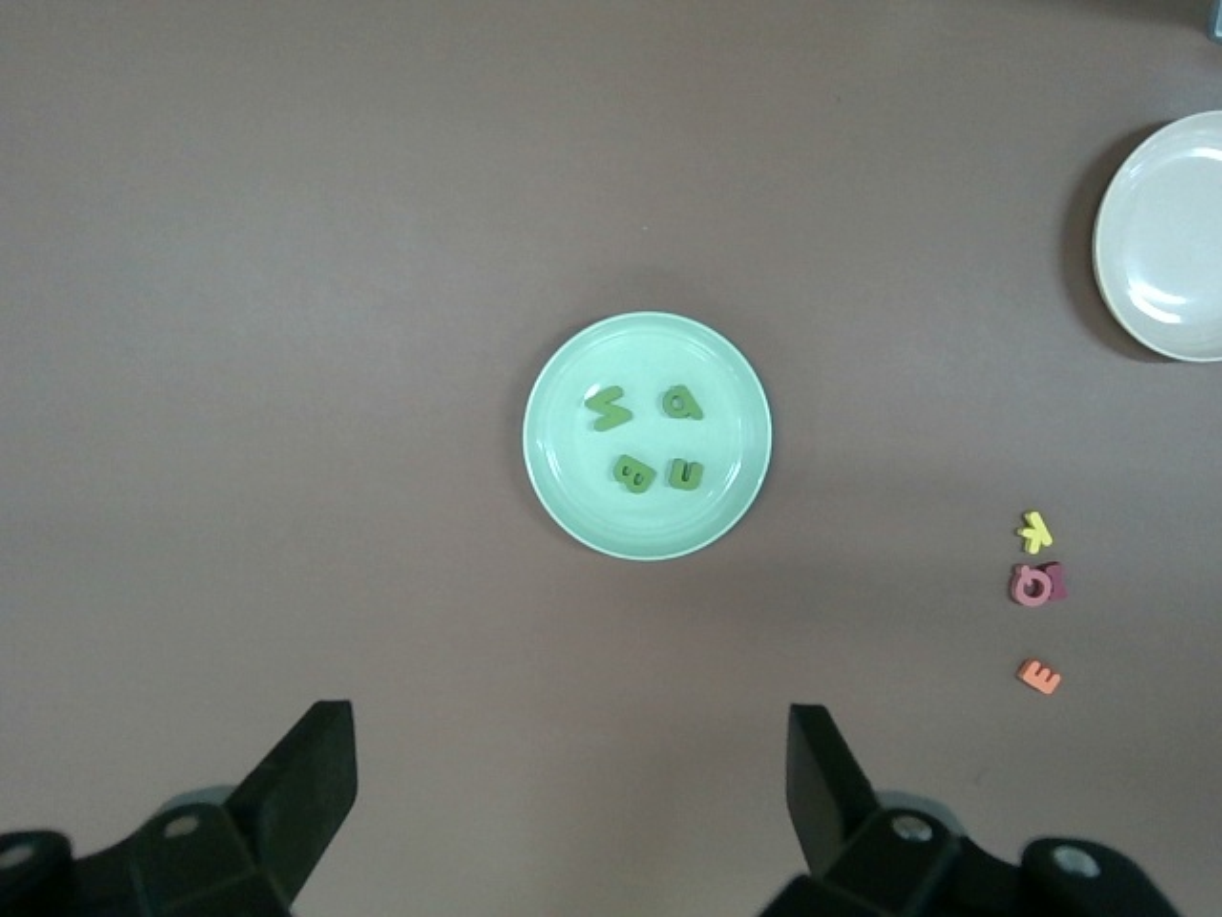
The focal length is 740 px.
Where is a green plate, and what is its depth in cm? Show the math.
Location: (646, 430)
Endpoints: (524, 435), (770, 435)
Apparent size = 770 - 524 = 246 px
Physical size: about 19.9 cm
Depth = focal length * physical size / apparent size = 740 * 19.9 / 246 = 59.9 cm
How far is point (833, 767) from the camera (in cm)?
12.4
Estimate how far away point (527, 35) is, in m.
0.579
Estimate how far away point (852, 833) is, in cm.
11.2
